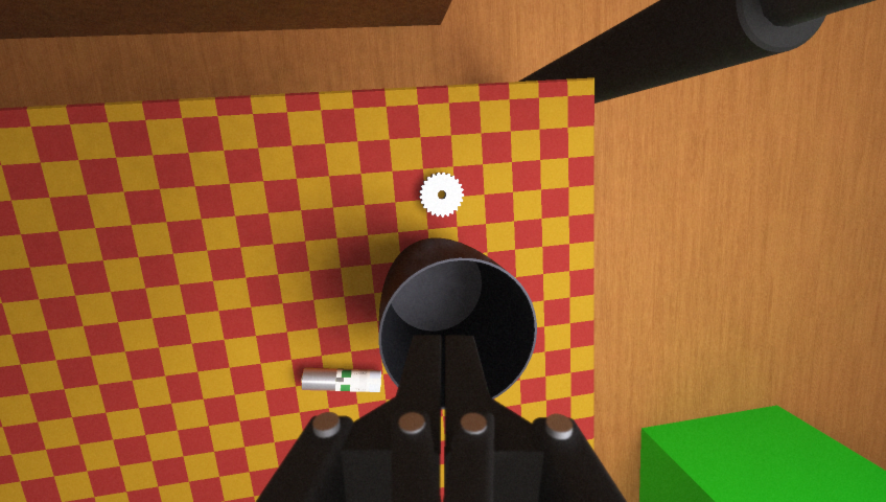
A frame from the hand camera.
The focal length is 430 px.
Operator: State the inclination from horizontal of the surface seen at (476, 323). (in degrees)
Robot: 83 deg
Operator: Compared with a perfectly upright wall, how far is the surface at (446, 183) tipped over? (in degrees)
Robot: 90 deg
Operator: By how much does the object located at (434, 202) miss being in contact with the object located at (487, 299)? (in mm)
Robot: 18mm
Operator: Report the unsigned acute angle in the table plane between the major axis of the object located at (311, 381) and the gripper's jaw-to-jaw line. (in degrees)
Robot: 6 deg
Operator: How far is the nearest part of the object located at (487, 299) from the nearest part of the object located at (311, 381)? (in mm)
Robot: 44mm
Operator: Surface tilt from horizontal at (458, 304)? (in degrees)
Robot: 0 deg
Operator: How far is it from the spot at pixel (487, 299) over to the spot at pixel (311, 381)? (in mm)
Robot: 161mm
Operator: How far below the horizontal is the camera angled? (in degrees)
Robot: 76 deg
